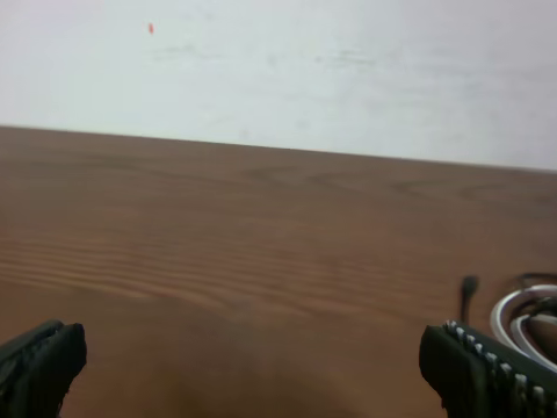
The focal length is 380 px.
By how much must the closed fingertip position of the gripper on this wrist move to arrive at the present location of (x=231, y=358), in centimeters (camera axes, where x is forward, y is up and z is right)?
(18.1, -7.6, -2.8)

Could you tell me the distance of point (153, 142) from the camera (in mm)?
590

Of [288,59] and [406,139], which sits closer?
[288,59]

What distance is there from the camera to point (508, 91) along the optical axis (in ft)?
1.844

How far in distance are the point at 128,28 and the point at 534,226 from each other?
60.0 cm

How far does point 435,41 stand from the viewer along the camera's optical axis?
52.9 centimetres

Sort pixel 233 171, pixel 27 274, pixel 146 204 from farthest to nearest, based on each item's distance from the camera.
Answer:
1. pixel 233 171
2. pixel 146 204
3. pixel 27 274

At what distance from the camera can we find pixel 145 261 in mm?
355

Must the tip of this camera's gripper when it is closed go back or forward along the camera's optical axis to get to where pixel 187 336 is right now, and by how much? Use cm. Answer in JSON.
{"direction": "forward", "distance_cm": 19.3}

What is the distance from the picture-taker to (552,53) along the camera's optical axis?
0.536 meters

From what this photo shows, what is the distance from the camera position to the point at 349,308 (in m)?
0.331

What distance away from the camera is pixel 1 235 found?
365 mm

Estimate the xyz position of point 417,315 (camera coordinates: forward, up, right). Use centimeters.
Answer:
(33.3, -9.2, 11.9)

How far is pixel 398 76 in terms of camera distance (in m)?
0.554

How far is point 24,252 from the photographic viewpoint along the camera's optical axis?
34.7 centimetres

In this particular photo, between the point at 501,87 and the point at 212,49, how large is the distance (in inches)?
16.56

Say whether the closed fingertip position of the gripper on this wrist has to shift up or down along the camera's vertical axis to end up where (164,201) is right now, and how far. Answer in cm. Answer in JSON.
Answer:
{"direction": "up", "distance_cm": 4.3}

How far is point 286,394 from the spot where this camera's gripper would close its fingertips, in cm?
18.7

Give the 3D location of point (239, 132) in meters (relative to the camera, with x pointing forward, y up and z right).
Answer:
(0.603, 0.122, -0.064)

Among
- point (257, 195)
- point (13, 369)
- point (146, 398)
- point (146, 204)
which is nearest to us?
point (13, 369)

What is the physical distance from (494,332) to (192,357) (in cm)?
24.9

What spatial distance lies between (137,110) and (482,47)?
1.680 ft

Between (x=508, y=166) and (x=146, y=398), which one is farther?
(x=508, y=166)

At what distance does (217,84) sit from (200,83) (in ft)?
0.087

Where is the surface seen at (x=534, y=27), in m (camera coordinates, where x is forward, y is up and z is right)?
(0.519, 0.242, 0.340)

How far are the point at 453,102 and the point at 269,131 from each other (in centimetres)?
27.6
